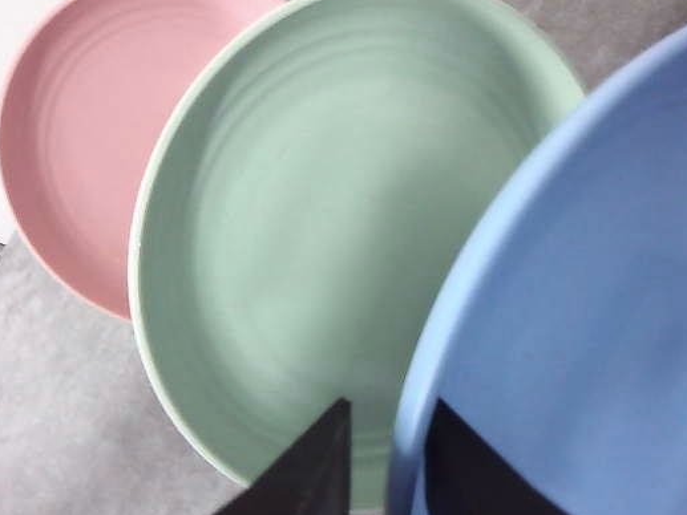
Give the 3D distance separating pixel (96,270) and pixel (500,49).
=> 24.5 cm
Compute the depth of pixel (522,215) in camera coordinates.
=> 9.4 cm
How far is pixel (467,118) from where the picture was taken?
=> 23.3 cm
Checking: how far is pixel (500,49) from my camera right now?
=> 22.2 cm
